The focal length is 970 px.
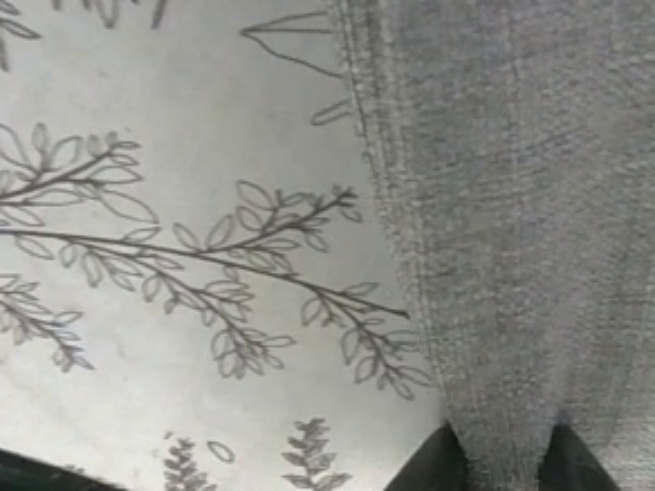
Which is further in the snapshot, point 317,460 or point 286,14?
point 317,460

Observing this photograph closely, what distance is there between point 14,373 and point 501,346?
0.067 metres

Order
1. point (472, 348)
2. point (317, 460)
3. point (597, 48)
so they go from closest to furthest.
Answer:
point (597, 48) < point (472, 348) < point (317, 460)

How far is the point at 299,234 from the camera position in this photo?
0.125 m

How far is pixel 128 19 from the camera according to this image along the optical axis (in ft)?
0.364

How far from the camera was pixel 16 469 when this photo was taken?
0.156 meters

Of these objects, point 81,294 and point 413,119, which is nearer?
point 413,119

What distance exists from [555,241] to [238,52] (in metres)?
0.043

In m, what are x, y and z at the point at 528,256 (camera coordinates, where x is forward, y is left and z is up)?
(0.121, -0.025, -0.001)

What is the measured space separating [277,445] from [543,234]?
5.5 cm

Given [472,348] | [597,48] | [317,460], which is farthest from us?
[317,460]

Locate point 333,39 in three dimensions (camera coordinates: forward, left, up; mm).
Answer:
(110, -1, 22)

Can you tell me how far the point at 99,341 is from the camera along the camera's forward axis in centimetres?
13.8

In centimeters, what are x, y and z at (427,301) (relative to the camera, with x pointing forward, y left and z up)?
(12.6, -1.3, -0.7)

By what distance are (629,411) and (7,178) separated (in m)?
0.089

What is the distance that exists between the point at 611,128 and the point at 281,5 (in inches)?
1.56

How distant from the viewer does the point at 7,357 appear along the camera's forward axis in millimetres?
141

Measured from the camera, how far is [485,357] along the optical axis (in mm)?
130

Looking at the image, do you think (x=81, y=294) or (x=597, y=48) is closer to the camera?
(x=597, y=48)

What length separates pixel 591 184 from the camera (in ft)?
0.381

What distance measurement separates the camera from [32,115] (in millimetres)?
119

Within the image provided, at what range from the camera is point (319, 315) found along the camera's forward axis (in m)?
0.133
